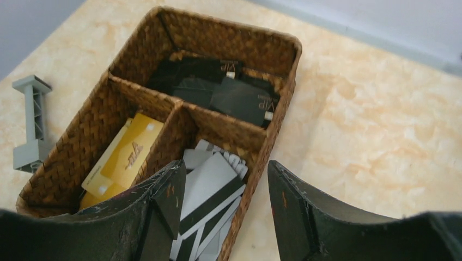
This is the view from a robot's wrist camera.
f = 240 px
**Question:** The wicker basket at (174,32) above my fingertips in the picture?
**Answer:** yes

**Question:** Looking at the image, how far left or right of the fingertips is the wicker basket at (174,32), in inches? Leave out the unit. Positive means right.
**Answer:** -2.9

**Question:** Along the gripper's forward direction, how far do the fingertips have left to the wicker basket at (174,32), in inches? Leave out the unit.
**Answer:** 8.9

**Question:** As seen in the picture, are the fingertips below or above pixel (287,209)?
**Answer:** above

